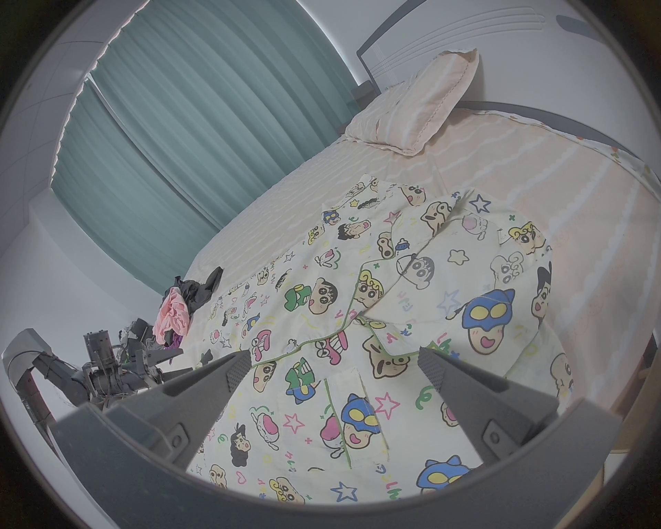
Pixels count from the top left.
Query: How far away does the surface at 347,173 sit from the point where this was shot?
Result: Roughly 51.7 centimeters
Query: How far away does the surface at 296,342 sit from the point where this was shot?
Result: Roughly 22.2 centimeters
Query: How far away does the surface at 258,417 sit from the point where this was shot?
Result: Roughly 17.5 centimeters
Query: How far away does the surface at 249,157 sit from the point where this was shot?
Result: Roughly 125.4 centimeters
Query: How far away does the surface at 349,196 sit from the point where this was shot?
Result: Roughly 38.9 centimeters
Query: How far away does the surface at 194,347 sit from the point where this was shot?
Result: Roughly 39.4 centimeters
